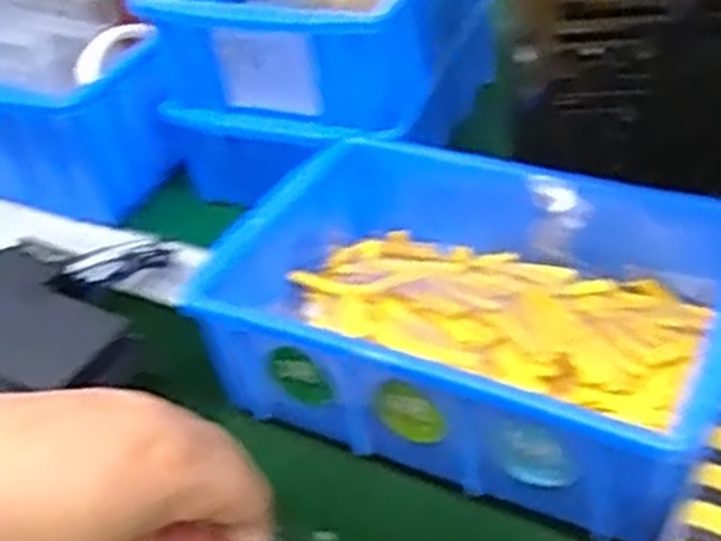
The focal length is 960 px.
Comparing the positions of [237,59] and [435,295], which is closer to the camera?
[435,295]

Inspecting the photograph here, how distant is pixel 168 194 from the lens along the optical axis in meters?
0.542

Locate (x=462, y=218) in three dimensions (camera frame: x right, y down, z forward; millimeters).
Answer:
(47, -24, 439)

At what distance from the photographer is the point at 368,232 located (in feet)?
1.479

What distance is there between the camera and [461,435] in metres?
0.339

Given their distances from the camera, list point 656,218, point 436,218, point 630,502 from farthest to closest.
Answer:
point 436,218 > point 656,218 > point 630,502

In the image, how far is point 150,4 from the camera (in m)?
0.454

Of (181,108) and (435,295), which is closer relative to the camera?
(435,295)

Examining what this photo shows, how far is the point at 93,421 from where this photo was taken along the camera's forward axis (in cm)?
29.4

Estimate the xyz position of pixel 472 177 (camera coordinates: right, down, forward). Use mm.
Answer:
(50, -41, 426)

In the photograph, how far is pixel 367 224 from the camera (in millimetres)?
450

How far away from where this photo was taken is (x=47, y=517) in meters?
0.273

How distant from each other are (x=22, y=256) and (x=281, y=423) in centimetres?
14.4

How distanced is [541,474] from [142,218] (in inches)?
11.49

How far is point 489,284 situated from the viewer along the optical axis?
41.0cm

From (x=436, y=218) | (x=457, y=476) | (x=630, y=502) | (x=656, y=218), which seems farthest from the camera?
(x=436, y=218)

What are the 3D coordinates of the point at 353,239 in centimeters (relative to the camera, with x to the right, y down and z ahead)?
(-0.3, -1.5, 44.7)

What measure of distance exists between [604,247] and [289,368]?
14.6cm

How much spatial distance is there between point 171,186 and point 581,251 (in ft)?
0.802

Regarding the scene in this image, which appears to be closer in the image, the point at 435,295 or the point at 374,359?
the point at 374,359

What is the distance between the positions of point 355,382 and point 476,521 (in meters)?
0.067

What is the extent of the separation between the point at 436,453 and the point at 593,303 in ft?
0.327

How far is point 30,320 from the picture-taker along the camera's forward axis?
39.7cm
